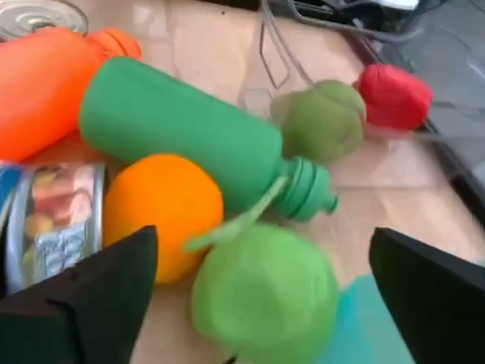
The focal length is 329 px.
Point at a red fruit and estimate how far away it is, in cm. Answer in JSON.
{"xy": [393, 94], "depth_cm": 33.7}
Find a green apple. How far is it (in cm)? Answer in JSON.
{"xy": [264, 293], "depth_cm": 15.6}
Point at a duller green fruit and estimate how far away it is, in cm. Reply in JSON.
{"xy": [325, 120], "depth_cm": 25.4}
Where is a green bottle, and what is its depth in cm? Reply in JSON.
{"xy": [188, 131], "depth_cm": 19.0}
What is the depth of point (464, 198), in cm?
35.2
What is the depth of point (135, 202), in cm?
16.2
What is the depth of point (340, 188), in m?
0.312
